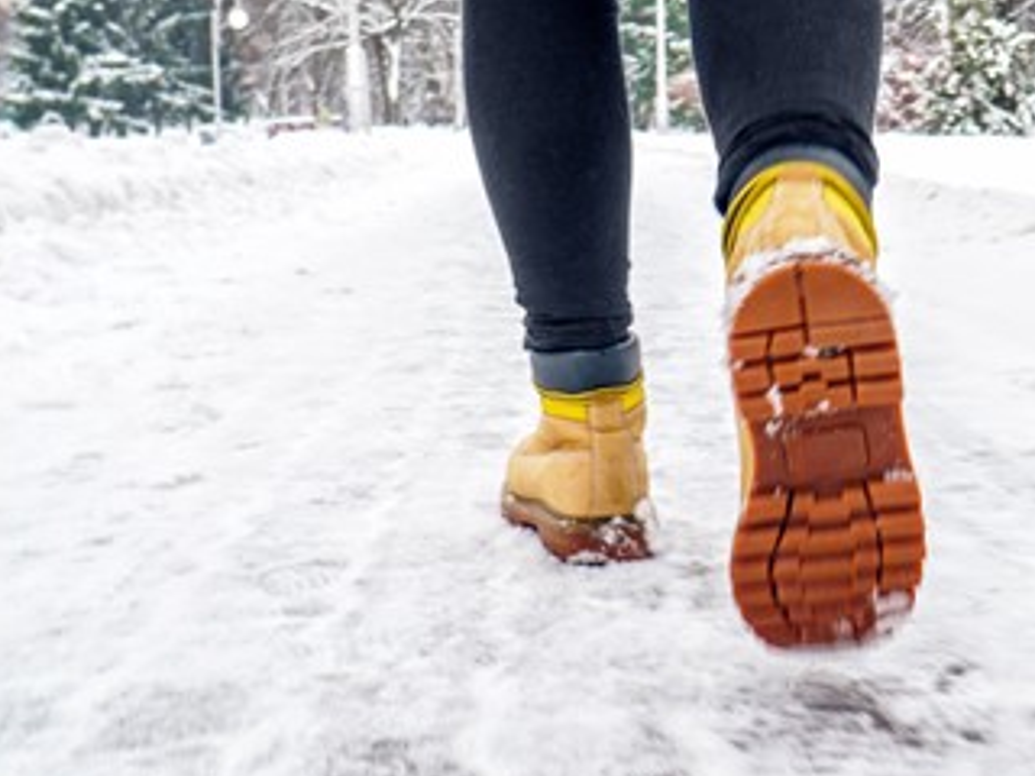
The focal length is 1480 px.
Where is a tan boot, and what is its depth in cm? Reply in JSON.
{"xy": [816, 415], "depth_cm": 89.3}
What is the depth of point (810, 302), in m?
0.902
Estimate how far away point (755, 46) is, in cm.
96.8
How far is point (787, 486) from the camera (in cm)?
88.5
